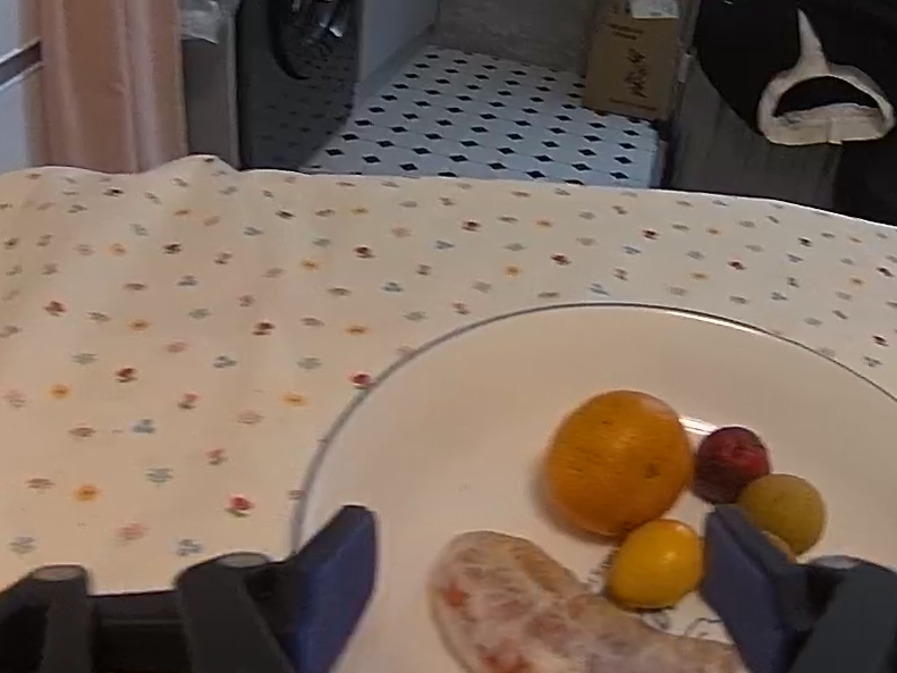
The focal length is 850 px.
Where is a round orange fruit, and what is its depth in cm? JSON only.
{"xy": [618, 457], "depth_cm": 23.1}
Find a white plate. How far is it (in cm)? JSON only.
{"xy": [441, 443], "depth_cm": 24.8}
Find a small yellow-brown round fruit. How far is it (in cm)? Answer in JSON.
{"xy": [656, 565], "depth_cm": 22.2}
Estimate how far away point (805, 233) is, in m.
0.439
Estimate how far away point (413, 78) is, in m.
2.411
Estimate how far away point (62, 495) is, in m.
0.230
